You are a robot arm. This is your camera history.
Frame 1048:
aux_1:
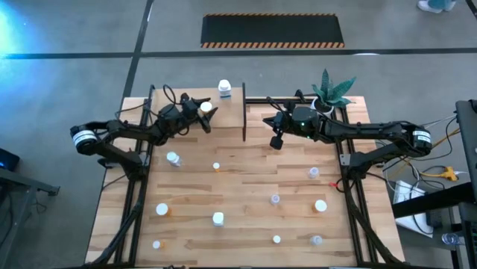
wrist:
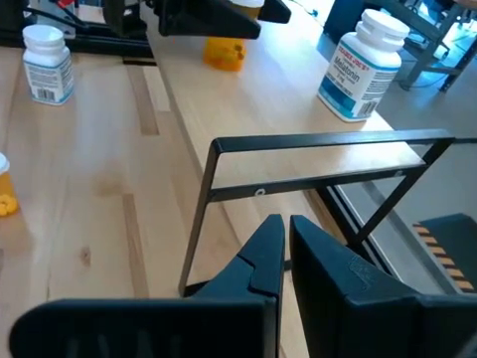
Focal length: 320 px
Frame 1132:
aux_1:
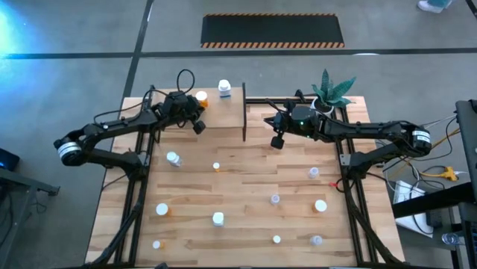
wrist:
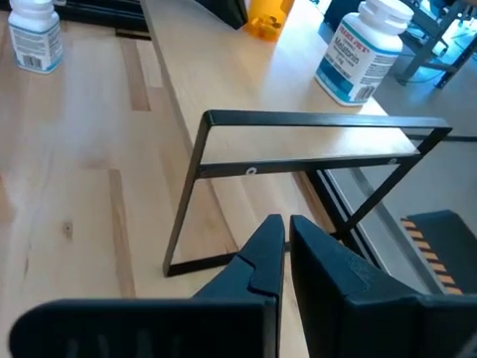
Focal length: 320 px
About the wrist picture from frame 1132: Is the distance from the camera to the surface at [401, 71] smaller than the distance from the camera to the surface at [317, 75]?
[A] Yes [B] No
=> B
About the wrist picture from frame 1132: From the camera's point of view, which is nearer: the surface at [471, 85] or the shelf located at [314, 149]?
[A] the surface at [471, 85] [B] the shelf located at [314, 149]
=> B
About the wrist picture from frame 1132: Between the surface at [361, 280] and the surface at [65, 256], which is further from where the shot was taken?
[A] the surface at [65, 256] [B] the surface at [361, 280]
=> A
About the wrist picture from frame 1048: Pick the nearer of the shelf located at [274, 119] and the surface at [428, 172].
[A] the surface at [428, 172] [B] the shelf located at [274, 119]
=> B
